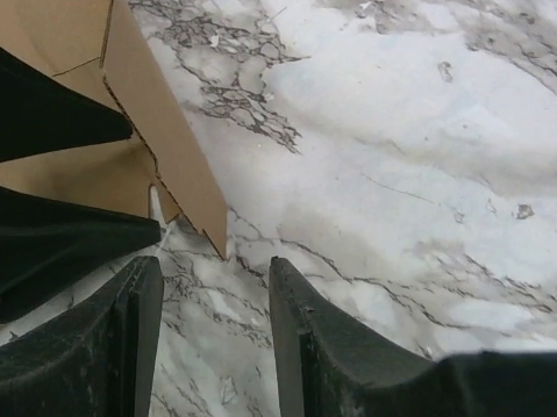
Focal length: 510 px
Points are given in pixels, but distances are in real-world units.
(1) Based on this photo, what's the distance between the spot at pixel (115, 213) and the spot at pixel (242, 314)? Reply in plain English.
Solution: Close to 7.1cm.
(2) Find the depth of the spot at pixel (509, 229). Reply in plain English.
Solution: It's roughly 21.9cm from the lens.
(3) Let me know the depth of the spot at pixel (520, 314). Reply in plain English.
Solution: It's 20.5cm away.
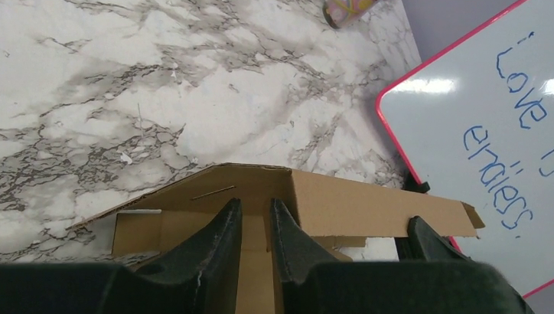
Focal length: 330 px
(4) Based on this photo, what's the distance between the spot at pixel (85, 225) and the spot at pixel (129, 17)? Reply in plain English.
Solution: Close to 16.6cm.
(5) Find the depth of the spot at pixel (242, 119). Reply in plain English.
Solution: It's roughly 31.8cm from the lens.
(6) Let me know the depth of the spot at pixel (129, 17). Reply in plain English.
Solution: It's 26.5cm away.
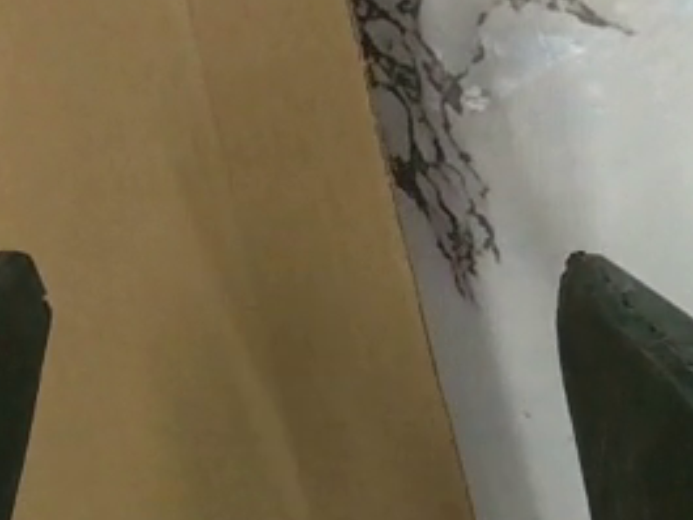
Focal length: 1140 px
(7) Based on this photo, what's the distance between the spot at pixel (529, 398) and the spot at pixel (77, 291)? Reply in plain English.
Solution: Close to 8.7cm.
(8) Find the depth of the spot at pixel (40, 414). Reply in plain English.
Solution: It's roughly 21.6cm from the lens.
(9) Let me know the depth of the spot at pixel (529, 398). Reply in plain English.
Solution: It's 21.9cm away.
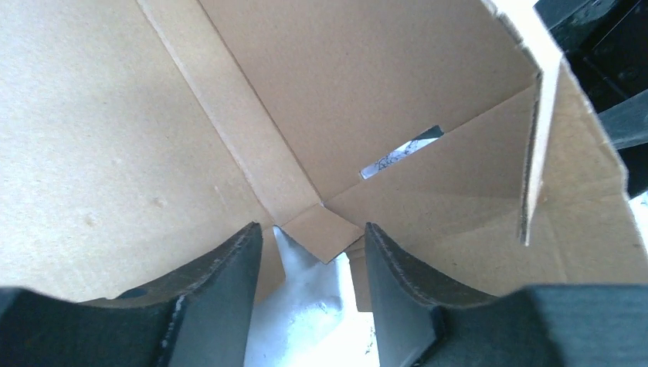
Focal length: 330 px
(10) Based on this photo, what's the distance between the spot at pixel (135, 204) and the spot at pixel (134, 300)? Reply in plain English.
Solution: Close to 9.7cm.
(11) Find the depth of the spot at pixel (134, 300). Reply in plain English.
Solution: It's roughly 6.6cm from the lens.
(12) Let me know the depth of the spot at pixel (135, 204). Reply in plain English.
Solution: It's 15.0cm away.
